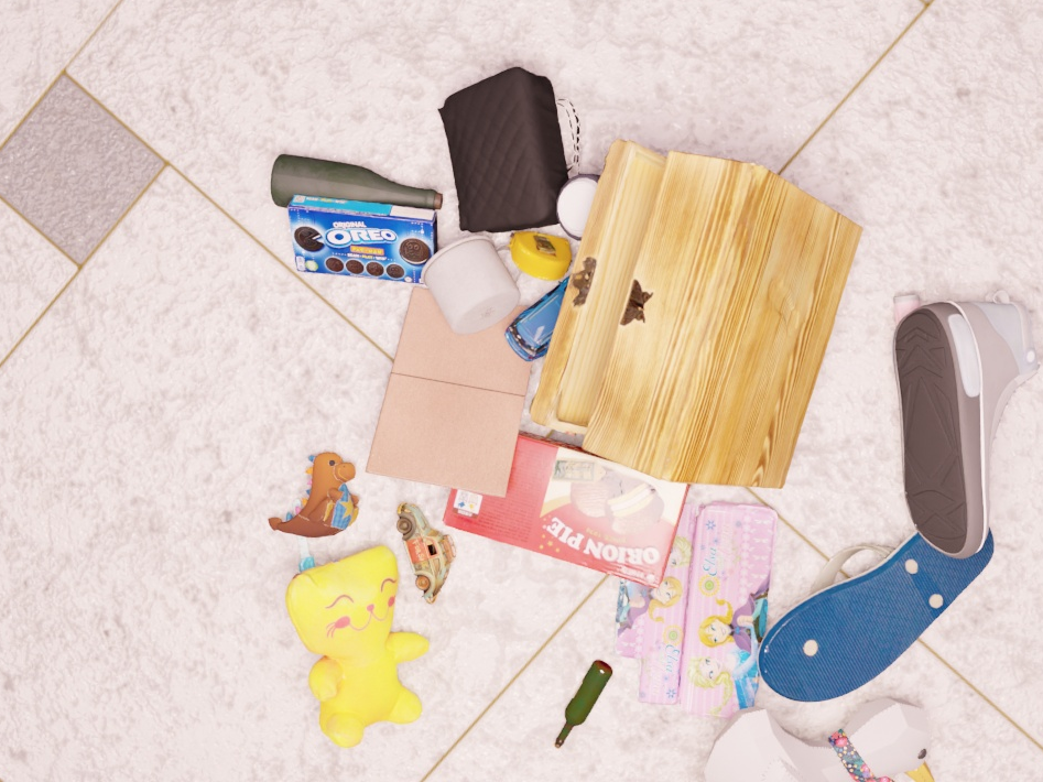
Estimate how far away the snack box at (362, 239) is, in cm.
104.8
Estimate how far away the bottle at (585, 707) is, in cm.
109.2
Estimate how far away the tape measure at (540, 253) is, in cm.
103.8
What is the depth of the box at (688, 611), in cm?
107.9
